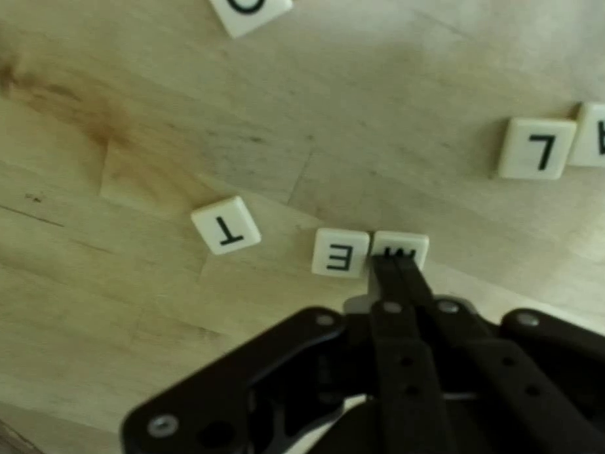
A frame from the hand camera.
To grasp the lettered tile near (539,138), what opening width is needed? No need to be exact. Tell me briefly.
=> Just about 19 mm.
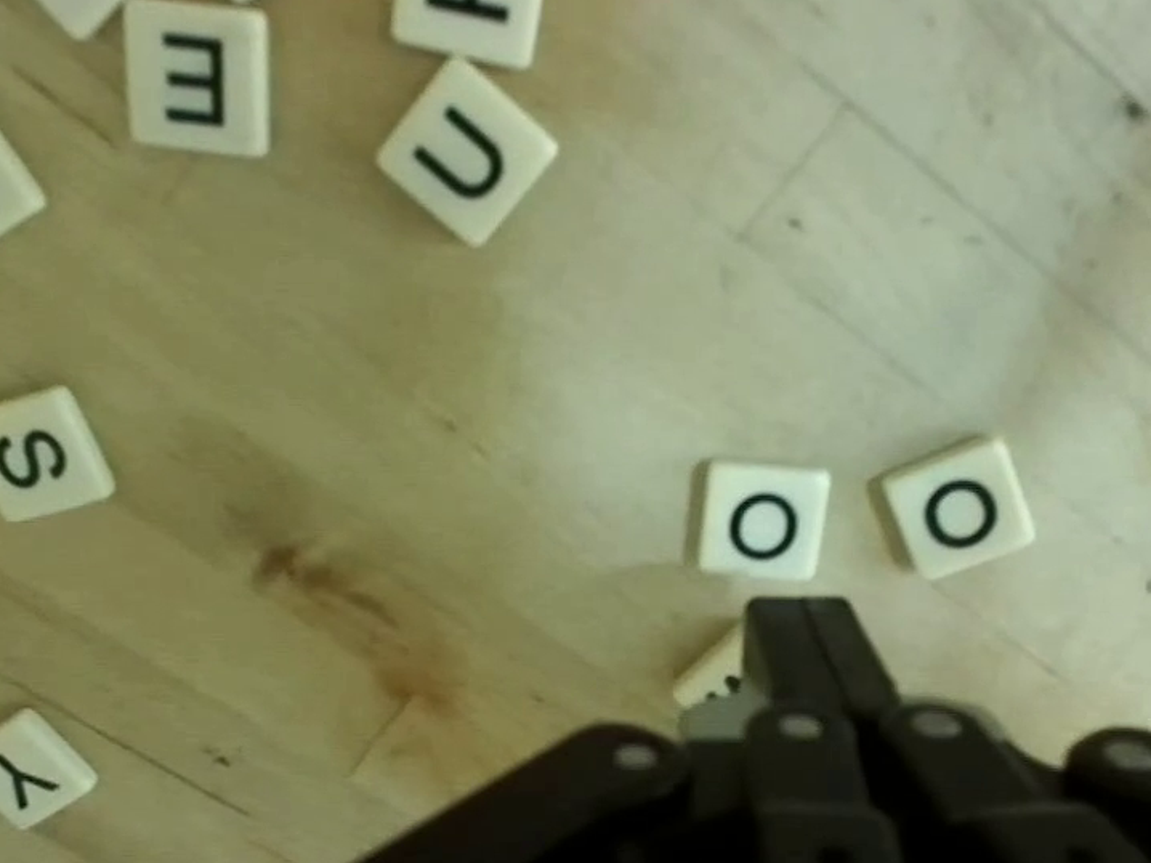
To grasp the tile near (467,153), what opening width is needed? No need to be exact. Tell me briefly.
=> Just about 19 mm.
